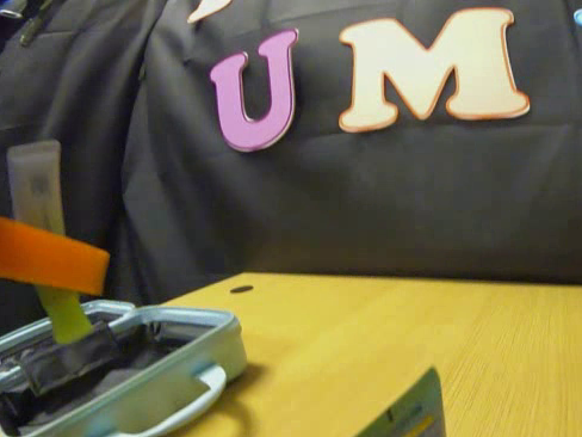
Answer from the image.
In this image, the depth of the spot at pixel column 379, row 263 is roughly 78 cm.
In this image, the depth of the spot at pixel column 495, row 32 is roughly 61 cm.
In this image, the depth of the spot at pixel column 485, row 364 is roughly 36 cm.
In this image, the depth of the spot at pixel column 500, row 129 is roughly 61 cm.
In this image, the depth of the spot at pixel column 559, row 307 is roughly 47 cm.
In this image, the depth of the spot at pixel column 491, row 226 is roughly 63 cm.
